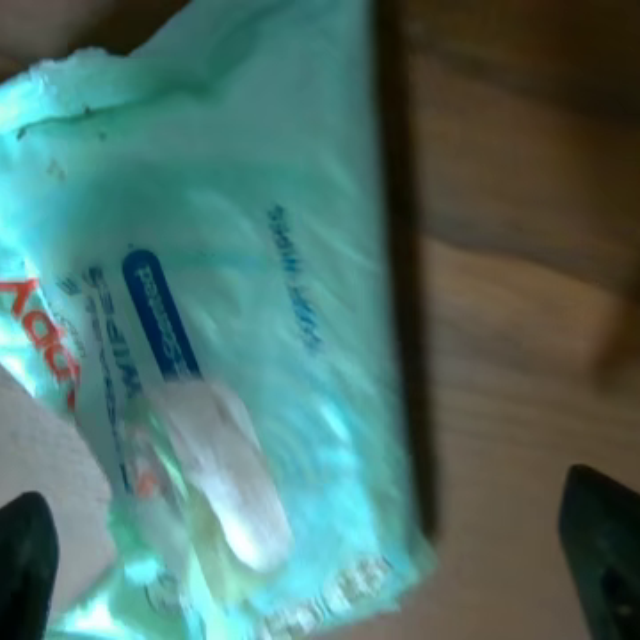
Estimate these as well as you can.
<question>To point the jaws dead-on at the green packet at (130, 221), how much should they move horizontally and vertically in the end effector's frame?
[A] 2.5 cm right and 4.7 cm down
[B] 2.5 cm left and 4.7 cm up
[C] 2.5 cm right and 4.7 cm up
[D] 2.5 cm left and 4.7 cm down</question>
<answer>B</answer>
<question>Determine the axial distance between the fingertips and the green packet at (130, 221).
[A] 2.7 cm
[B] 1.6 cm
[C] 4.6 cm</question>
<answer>B</answer>
